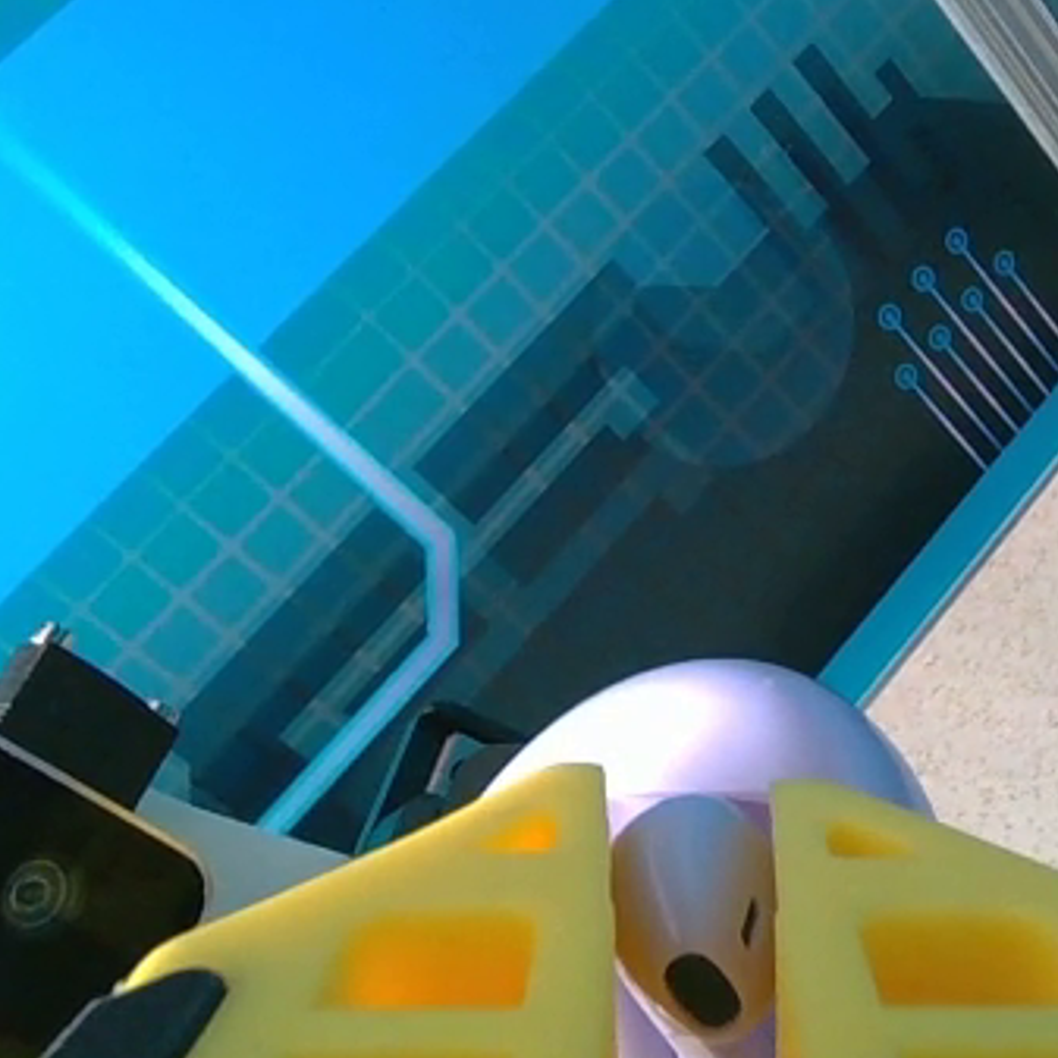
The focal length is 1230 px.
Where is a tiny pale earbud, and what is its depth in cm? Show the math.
Pixel: (692, 858)
Opposite edges: (693, 795), (693, 1034)
Apparent size = 1034 − 795 = 239 px
True size ≈ 1.6 cm
Depth = focal length × true size / apparent size = 1230 × 1.6 / 239 = 8.2 cm
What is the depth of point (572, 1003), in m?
0.061
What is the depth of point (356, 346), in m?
0.705
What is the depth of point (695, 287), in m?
0.781
